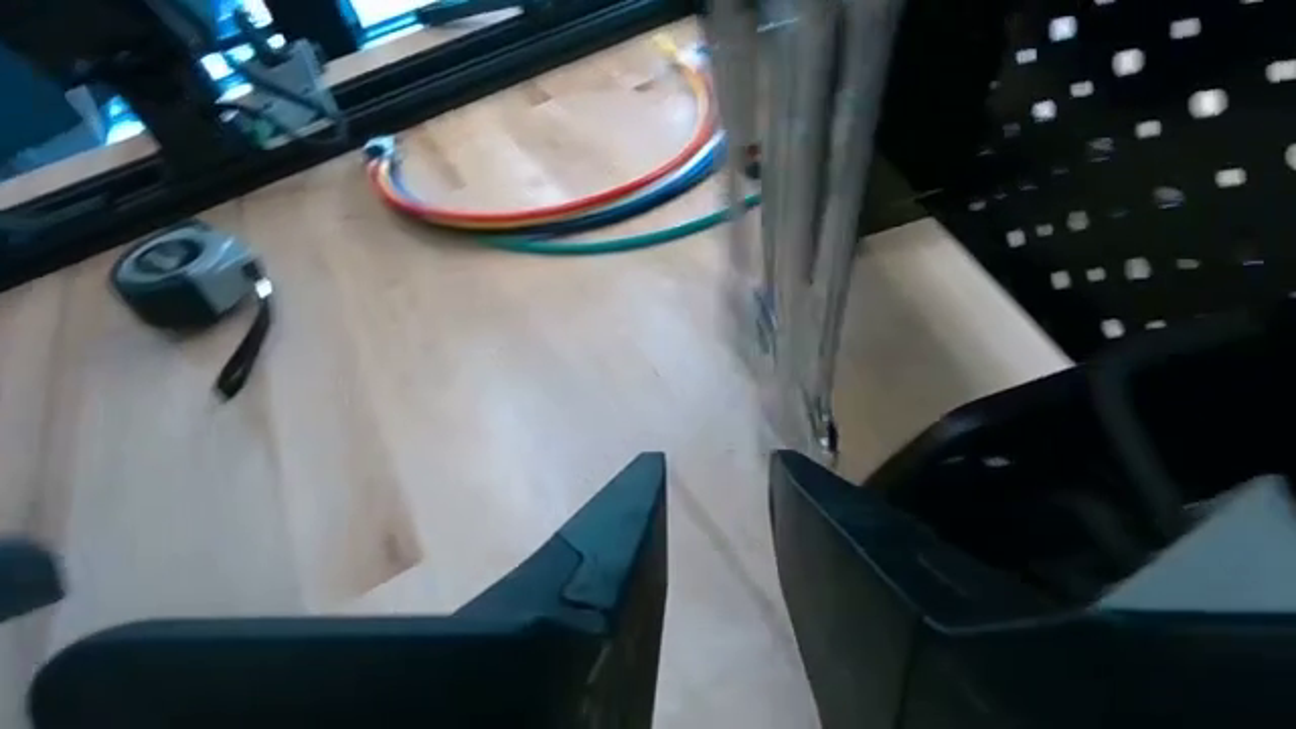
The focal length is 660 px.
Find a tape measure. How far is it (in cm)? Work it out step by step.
Pixel: (191, 272)
Edge pixels: (174, 331), (250, 250)
Apparent size = sqrt((250 - 174)^2 + (331 - 250)^2) = 111 px
Actual size ≈ 5.7 cm
Distance from the camera = focal length * actual size / apparent size = 660 * 5.7 / 111 = 33.9 cm
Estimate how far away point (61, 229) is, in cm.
41.3
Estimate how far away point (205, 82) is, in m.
0.407
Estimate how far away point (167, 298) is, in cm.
32.7
